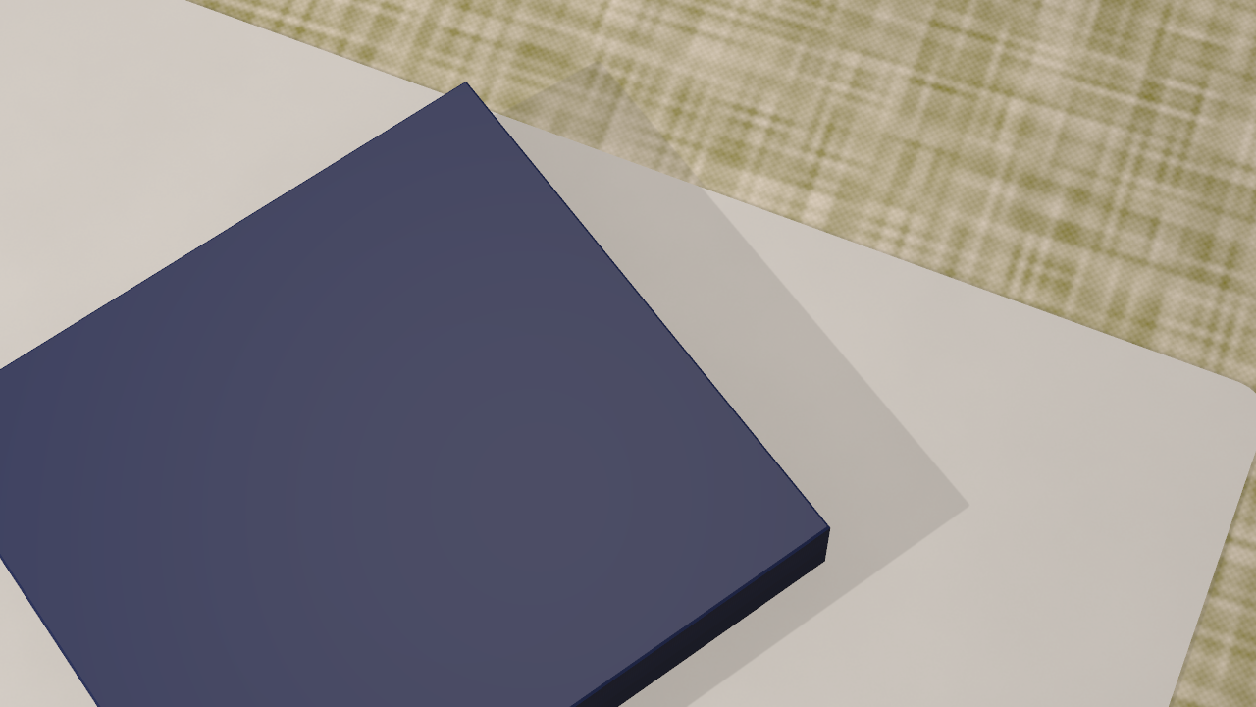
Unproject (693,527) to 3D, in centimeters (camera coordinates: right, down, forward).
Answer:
(2.0, 5.4, 76.7)

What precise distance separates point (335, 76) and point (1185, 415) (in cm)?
31.9

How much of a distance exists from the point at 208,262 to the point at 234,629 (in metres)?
0.128

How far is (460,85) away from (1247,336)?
279mm

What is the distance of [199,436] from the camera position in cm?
78.3

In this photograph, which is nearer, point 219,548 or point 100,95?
point 219,548

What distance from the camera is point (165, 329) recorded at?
0.799 meters

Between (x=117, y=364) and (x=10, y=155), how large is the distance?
4.48 inches

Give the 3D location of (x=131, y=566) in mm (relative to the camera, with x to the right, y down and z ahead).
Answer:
(-154, 66, 764)

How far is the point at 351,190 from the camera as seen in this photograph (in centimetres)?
82.0

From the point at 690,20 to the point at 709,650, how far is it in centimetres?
23.8

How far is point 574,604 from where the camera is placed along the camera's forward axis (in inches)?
29.80

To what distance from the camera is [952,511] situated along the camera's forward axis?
80.2cm

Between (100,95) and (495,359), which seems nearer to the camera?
(495,359)

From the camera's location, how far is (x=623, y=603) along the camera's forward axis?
75.7cm

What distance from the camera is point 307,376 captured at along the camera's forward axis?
79.1 cm

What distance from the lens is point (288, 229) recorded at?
81.4cm

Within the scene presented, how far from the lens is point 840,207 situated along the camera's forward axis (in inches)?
33.52

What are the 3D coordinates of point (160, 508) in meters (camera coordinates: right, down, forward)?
(-0.147, 0.049, 0.772)

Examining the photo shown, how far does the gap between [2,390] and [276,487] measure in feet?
0.317
